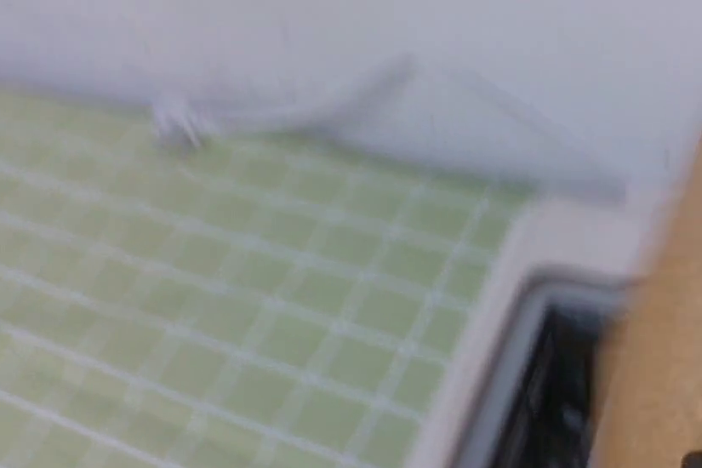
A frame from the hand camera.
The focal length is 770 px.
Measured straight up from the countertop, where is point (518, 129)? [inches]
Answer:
2.2 in
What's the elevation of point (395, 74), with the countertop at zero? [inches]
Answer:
3.5 in
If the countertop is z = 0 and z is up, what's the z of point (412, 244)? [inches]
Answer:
0.0 in
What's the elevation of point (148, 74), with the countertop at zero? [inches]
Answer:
2.0 in
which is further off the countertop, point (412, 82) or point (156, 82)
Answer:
point (412, 82)
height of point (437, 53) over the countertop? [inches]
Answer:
4.3 in
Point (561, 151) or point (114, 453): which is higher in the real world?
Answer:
point (561, 151)
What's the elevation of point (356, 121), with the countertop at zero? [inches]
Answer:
1.6 in
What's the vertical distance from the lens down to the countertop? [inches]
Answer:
15.7 in
